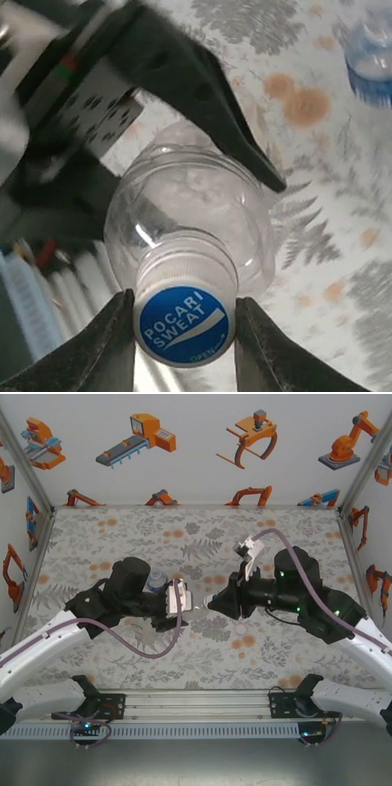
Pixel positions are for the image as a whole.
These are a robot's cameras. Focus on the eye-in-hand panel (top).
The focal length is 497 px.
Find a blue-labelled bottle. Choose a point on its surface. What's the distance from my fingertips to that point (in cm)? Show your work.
Where the fingertips would meet: at (187, 304), depth ~ 14.9 cm
Blue-labelled bottle: at (388, 50), depth ~ 35.5 cm
Forward = object depth - fingertip depth = 35.5 - 14.9 = 20.6 cm
Right of the fingertips ~ 14.3 cm
Down from the fingertips ~ -15.5 cm
Straight-line distance = sqrt(forward**2 + right**2 + down**2) = sqrt(20.6**2 + 14.3**2 + (-15.5)**2) = 29.5 cm
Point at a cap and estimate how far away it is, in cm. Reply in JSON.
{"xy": [184, 328], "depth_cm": 11.2}
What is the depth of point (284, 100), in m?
0.52
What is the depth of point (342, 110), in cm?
49.4
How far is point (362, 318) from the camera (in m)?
0.43
